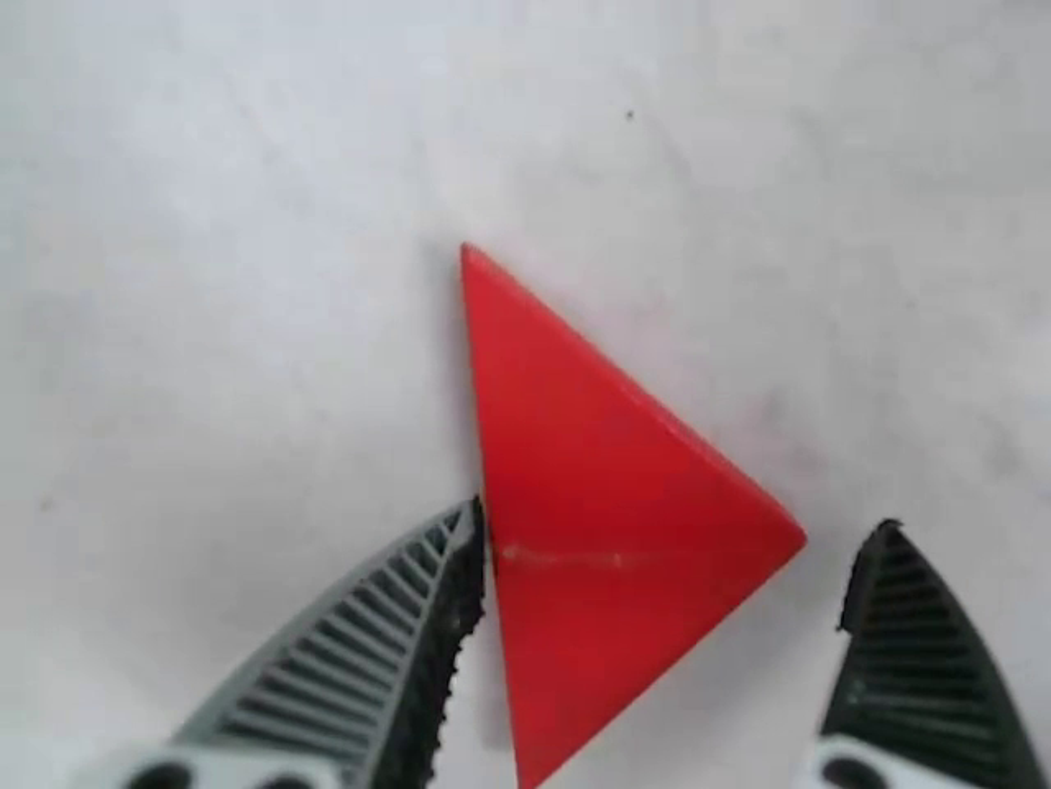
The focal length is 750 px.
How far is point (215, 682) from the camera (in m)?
0.133
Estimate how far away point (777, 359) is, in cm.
10.7
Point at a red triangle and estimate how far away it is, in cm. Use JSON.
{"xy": [633, 538], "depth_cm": 11.6}
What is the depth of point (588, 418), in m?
0.109
